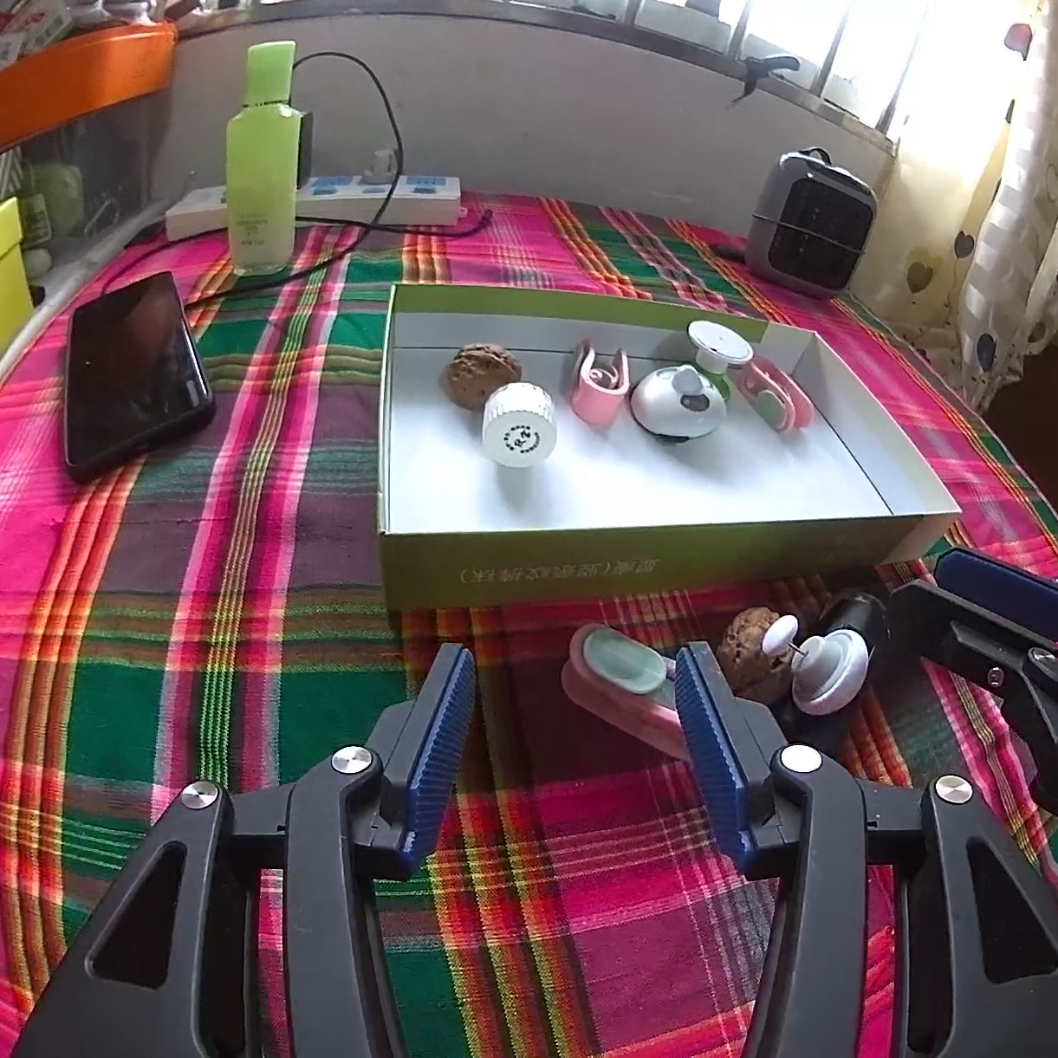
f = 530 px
### With the green-rimmed white box at pixel [769, 528] as the goal, is the required motion of the black phone at pixel [138, 391] to the left or to the right in the image?
right

### With the green bottle at pixel [262, 133] as the reference, is the green-rimmed white box at pixel [769, 528] to its left or right in the image?
right

### Using the green-rimmed white box at pixel [769, 528] as the anchor, say whether the pink clip at pixel [600, 386] is right or left of it in the image.
left

### Is the white cap at pixel [518, 418] more than 52 mm wide? Answer yes or no.
No

### With the green-rimmed white box at pixel [769, 528] as the goal, is the required motion of the white cap at pixel [518, 418] to the left or to the right in the image?
right

### Looking at the picture, is the pink clip at pixel [600, 386] down or up from the green bottle at pixel [262, 133]? Just say which.
down

